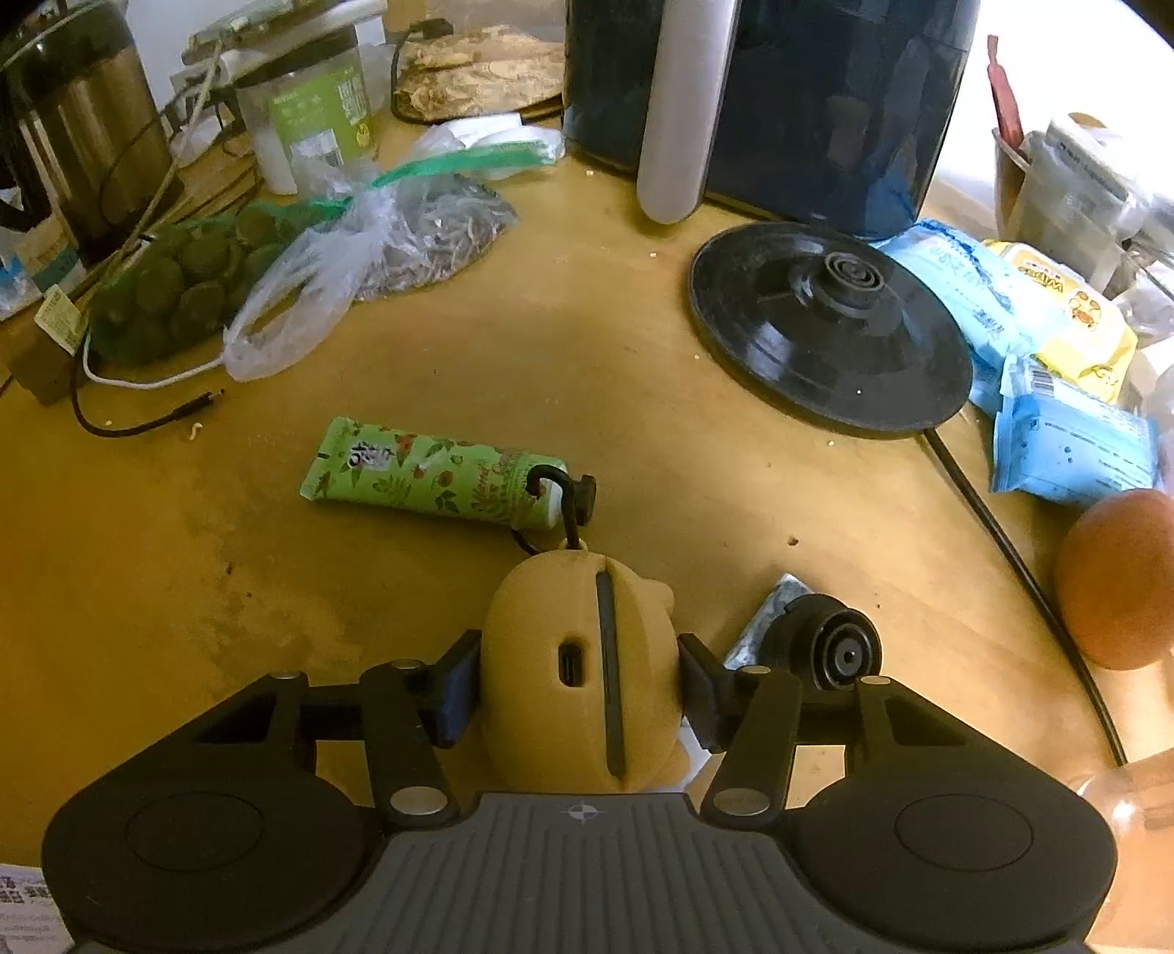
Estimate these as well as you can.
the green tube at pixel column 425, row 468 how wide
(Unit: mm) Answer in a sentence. Edge to edge, the green tube at pixel column 425, row 468 spans 28 millimeters.
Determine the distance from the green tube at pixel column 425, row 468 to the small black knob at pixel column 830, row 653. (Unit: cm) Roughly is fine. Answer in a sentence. The actual distance between the green tube at pixel column 425, row 468 and the small black knob at pixel column 830, row 653 is close to 14 centimeters.
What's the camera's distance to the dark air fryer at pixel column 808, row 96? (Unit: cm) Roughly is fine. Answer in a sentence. Looking through the camera, the dark air fryer at pixel column 808, row 96 is about 21 centimeters away.
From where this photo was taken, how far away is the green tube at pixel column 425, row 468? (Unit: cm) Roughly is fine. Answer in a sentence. The range from the camera to the green tube at pixel column 425, row 468 is 18 centimeters.
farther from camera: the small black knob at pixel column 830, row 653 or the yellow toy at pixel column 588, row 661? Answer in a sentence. In terms of distance to the camera, between the small black knob at pixel column 830, row 653 and the yellow toy at pixel column 588, row 661 the larger belongs to the small black knob.
